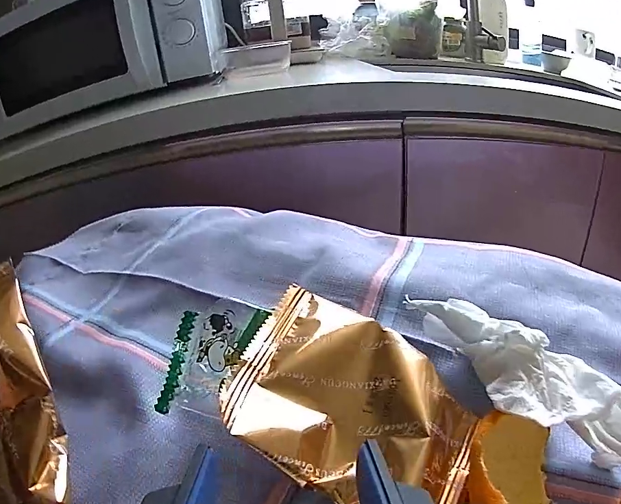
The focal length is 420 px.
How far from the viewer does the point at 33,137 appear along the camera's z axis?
57.0 centimetres

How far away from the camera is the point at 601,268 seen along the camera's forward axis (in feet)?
2.11

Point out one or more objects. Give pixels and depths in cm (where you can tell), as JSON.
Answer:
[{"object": "small green-and-white wrapper", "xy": [213, 351]}, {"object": "kitchen counter", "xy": [350, 84], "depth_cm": 49.1}, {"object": "white microwave", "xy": [96, 50], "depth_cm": 59.9}]

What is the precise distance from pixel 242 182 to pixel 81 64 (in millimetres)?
401

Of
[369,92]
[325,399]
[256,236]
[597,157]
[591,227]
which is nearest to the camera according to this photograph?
[325,399]

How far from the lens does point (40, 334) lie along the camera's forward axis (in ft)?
0.72

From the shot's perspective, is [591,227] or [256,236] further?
[591,227]

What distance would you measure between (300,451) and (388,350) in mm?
47

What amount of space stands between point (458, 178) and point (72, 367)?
1.712 ft

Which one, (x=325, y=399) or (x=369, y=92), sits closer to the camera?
(x=325, y=399)

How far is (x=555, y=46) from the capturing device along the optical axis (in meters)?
0.93

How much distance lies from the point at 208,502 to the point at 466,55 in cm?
109.8

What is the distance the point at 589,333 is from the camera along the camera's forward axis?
190 mm

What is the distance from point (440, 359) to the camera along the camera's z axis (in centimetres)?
19.2

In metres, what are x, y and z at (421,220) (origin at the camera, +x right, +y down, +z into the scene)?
(0.158, -0.050, 0.588)

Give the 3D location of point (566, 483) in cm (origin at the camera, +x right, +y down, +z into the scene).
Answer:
(10.7, 8.6, 12.8)

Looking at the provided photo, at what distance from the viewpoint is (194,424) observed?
0.558 feet

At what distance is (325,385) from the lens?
0.14 meters
